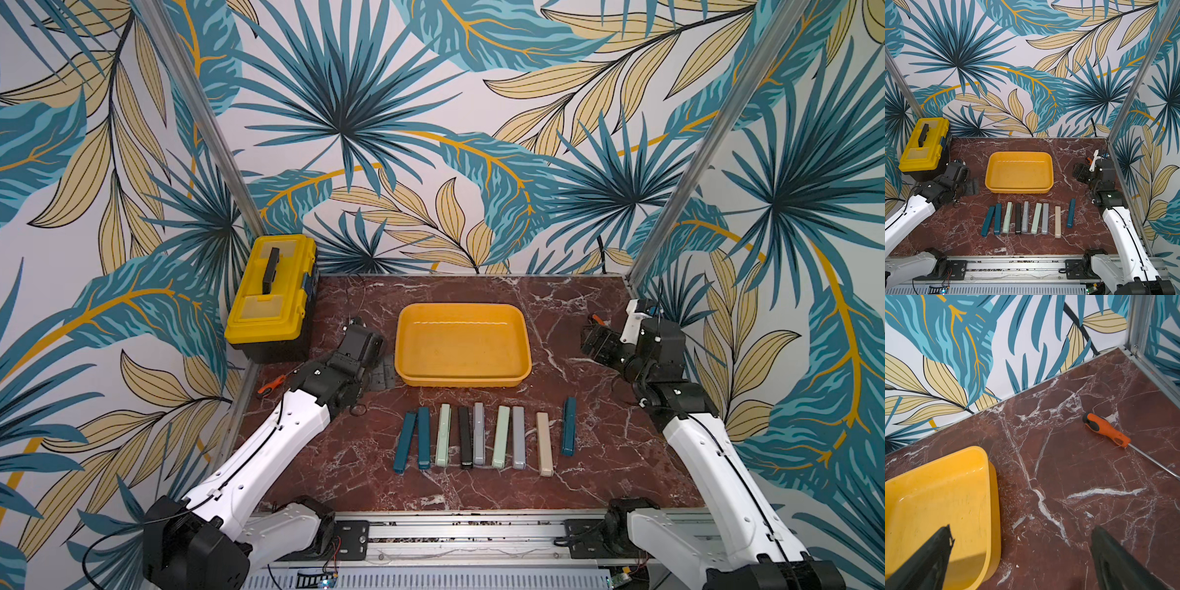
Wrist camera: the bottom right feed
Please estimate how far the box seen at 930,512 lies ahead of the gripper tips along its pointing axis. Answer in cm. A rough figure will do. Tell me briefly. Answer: Close to 24 cm.
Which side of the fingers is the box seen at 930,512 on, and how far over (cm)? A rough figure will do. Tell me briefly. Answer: Just about 23 cm to the left.
